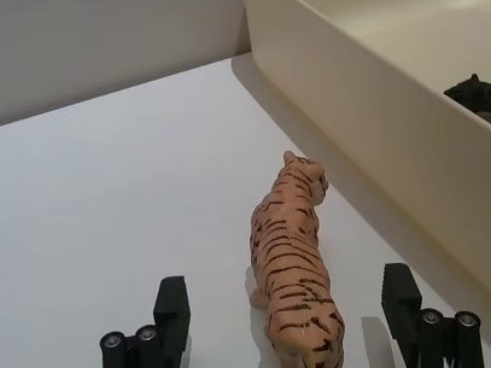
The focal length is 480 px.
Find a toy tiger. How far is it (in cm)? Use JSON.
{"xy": [292, 270], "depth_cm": 14.3}
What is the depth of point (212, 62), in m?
0.334
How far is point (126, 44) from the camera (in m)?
0.296
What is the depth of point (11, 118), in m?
0.288
